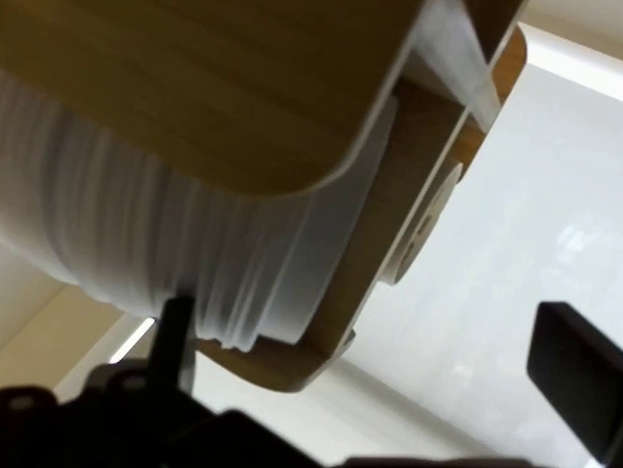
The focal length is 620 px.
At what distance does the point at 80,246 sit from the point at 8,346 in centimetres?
77.0

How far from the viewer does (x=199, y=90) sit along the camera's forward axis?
4.90 inches

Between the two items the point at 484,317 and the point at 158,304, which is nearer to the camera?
the point at 158,304

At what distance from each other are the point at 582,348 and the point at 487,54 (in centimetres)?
10.5

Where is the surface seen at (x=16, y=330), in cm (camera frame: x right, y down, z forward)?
(-41.1, 13.4, 82.4)

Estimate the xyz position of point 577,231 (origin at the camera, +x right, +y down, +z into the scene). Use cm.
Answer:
(45.2, -0.4, 112.2)

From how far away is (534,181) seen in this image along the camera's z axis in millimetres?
1155

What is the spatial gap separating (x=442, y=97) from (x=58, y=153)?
0.119 meters

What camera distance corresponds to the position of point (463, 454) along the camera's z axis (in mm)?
900

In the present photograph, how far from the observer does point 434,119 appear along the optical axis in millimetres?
207

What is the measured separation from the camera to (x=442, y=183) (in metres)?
0.248

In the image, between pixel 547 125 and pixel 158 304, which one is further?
pixel 547 125

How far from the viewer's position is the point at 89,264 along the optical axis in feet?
0.508

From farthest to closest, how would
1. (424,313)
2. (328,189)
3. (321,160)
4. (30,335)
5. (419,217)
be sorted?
(424,313)
(30,335)
(419,217)
(328,189)
(321,160)

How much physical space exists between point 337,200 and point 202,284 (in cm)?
3.8

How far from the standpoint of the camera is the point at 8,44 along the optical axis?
13.9 cm

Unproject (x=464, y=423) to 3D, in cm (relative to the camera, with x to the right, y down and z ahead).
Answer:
(22.0, 27.6, 92.5)

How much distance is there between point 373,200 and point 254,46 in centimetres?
10.1

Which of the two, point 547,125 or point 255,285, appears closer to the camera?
point 255,285

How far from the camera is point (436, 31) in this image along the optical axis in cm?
12.6

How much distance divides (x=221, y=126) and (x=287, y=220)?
1.15 inches

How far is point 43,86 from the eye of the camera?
0.449 feet

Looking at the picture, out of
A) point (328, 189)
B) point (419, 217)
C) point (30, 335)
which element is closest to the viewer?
point (328, 189)
